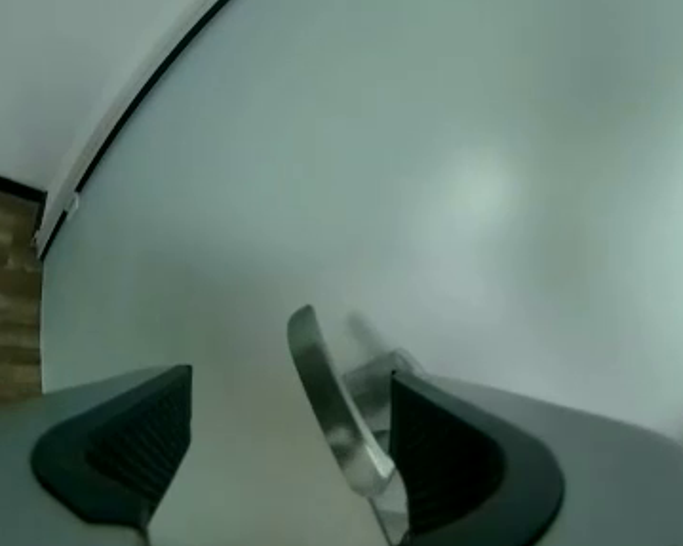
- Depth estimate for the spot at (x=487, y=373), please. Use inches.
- 6.7 in.
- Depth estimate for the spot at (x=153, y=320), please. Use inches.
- 12.4 in.
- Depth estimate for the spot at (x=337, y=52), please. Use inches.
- 9.9 in.
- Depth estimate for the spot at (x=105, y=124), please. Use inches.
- 20.3 in.
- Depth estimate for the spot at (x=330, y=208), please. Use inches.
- 9.1 in.
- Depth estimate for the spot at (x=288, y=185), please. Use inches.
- 10.0 in.
